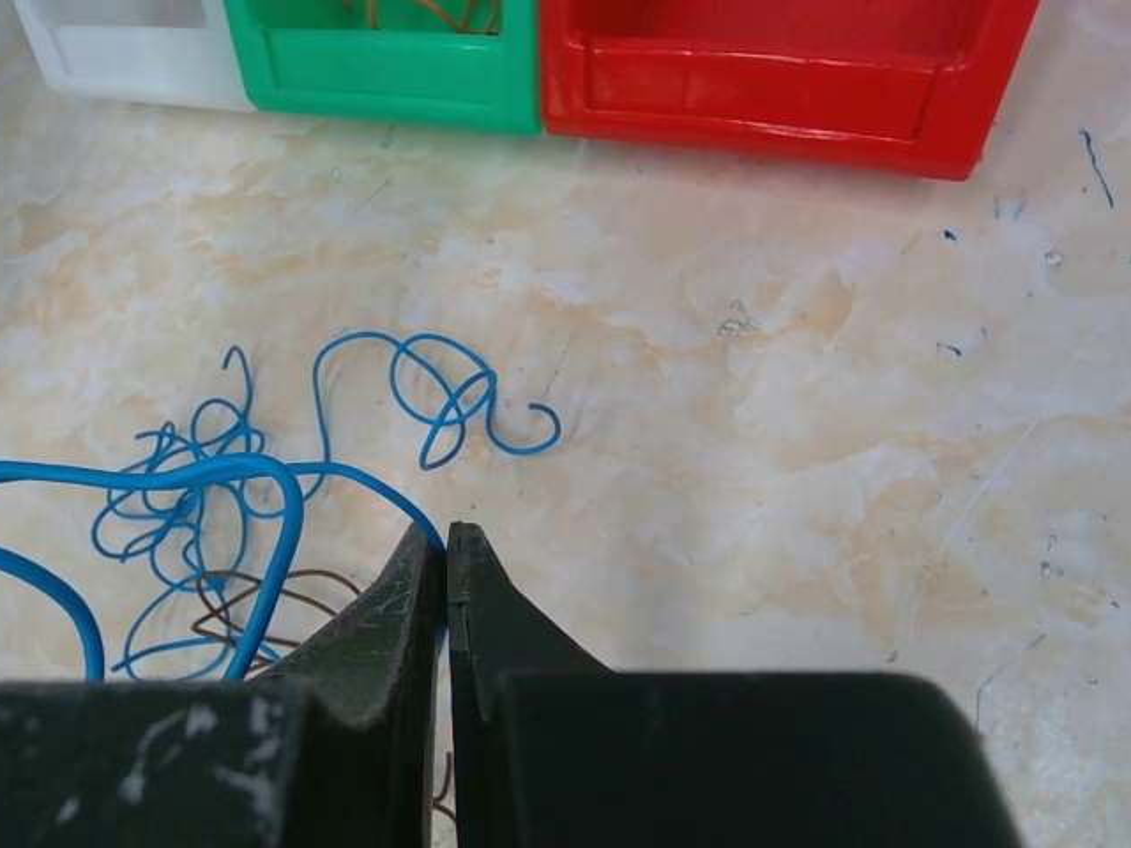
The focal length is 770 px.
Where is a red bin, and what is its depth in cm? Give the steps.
Pixel: (842, 80)
Edges: (543, 90), (1004, 90)
Apparent span = 1004 − 543 = 461 px
True span ≈ 11.8 cm
Depth = focal length × true span ÷ apparent span = 770 × 11.8 ÷ 461 = 19.7 cm
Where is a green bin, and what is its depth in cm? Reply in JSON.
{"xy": [405, 71], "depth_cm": 25.3}
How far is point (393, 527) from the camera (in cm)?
25.9
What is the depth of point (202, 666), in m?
0.275
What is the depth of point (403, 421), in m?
0.267
